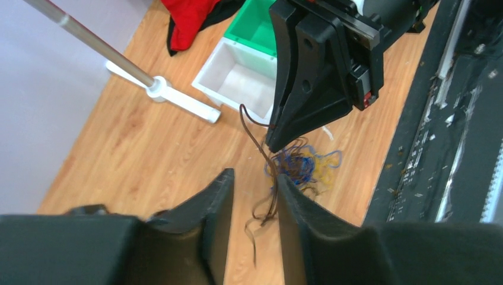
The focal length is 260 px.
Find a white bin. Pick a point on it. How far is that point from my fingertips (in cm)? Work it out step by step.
Where the fingertips would meet: pixel (254, 177), depth ≈ 14.9 cm
White bin: pixel (235, 79), depth ≈ 57.8 cm
Ahead = object depth - fingertip depth = 57.8 - 14.9 = 42.9 cm
Right of the fingertips ≈ -4.6 cm
Down from the fingertips ≈ -16.6 cm
Distance = √(ahead² + right² + down²) = √(42.9² + (-4.6)² + (-16.6)²) = 46.2 cm
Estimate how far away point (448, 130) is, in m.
0.44
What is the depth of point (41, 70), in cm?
54.9
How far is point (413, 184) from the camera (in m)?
0.43
